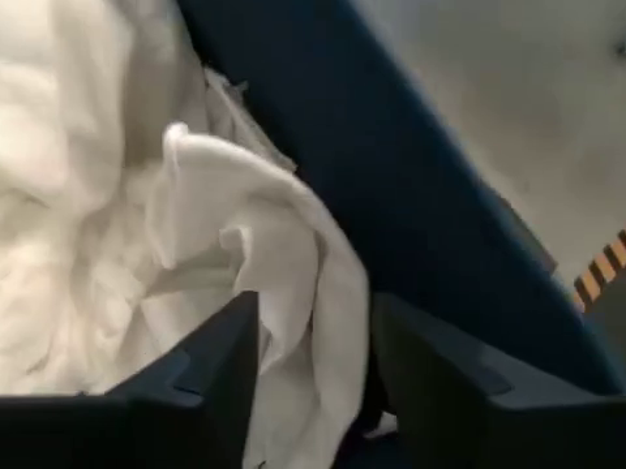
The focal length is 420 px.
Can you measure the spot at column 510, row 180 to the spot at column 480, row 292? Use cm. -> Roughly 123.9 centimeters
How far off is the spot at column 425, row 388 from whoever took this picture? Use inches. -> Roughly 3.1 inches
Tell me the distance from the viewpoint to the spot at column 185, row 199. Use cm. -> Roughly 13.5 centimeters
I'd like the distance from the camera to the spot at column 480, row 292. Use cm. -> Roughly 13.0 centimeters
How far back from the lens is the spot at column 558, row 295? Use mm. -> Roughly 111 millimeters
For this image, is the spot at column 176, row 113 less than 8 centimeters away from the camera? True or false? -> False
